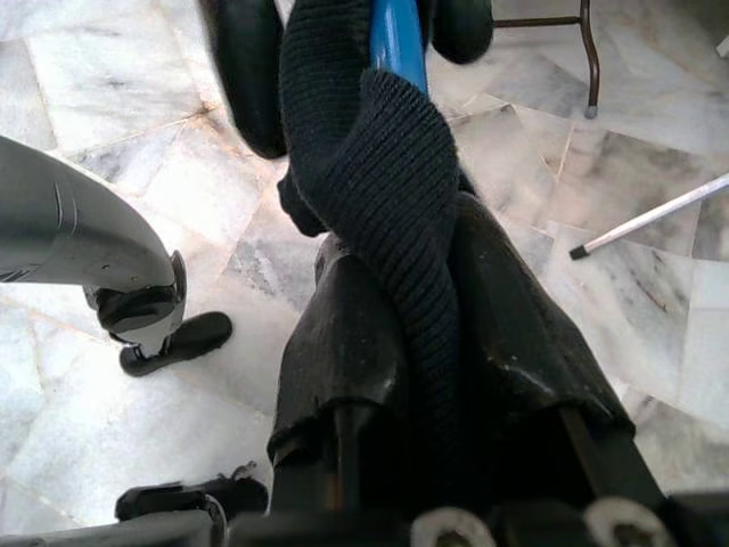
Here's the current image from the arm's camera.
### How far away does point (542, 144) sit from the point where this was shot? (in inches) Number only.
44

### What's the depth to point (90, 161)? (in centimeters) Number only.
95

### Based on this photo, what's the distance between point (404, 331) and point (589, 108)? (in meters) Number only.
1.28

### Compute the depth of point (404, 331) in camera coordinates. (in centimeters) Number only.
6

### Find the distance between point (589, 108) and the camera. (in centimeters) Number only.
114

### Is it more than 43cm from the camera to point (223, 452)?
yes

